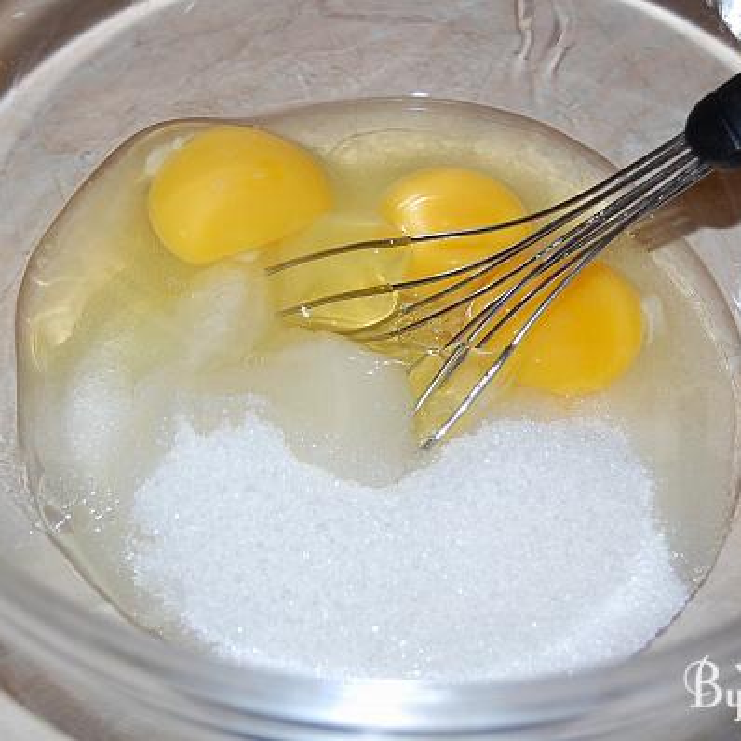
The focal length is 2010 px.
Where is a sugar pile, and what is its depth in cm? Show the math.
Pixel: (412, 552)
Edges: (127, 546), (669, 557)
Apparent size = √((669 − 127)² + (557 − 546)²) = 542 px
True size ≈ 11.5 cm
Distance from the camera = focal length × true size ÷ apparent size = 2010 × 11.5 ÷ 542 = 42.6 cm
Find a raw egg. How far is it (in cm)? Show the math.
Pixel: (235, 194)
Edges: (149, 211), (324, 174)
Apparent size = √((324 − 149)² + (211 − 174)²) = 179 px
True size ≈ 4.2 cm
Distance from the camera = focal length × true size ÷ apparent size = 2010 × 4.2 ÷ 179 = 47.2 cm
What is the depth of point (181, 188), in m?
0.470
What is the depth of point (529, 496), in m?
0.432
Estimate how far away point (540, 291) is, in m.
0.460
